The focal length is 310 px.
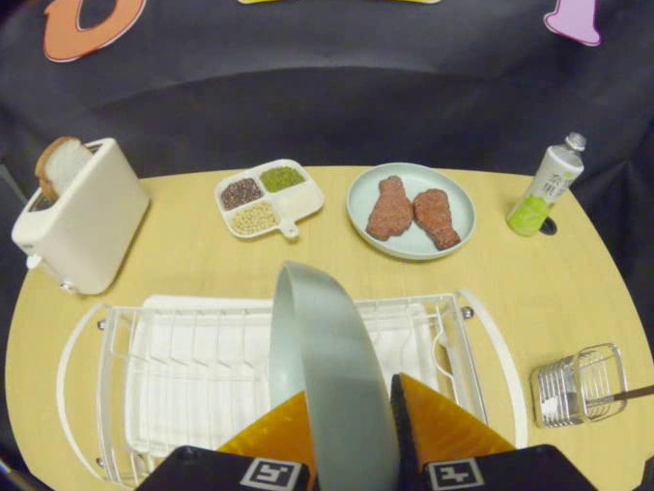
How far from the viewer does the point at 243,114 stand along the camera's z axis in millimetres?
556

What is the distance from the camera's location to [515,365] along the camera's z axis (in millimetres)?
325

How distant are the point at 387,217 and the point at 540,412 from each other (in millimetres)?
393

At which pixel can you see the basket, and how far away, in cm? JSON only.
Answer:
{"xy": [580, 385], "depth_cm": 21.8}

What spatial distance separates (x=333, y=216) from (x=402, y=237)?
0.387ft

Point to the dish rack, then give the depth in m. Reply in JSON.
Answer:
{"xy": [196, 366], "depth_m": 0.340}

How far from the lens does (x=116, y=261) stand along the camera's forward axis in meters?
0.407

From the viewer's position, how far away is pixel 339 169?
0.589 m

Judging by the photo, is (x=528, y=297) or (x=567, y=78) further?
(x=567, y=78)

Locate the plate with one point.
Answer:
(330, 385)

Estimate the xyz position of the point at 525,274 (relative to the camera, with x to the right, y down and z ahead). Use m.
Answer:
(0.308, 0.051, 0.415)

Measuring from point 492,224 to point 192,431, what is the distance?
0.579m

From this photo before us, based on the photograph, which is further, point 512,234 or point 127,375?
point 512,234

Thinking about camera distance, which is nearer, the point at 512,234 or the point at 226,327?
the point at 226,327

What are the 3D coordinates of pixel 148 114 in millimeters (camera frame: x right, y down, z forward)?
(-387, -314, 515)

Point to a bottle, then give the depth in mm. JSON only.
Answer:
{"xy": [548, 184], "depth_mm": 364}

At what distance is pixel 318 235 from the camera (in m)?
0.481

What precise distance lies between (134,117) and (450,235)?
2.223 ft

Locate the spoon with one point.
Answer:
(645, 390)

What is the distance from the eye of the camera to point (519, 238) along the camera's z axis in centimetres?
46.2

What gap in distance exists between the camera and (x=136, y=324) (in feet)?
1.210

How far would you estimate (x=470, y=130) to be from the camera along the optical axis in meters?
0.600

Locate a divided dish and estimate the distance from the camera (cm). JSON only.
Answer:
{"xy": [268, 197], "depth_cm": 51.6}
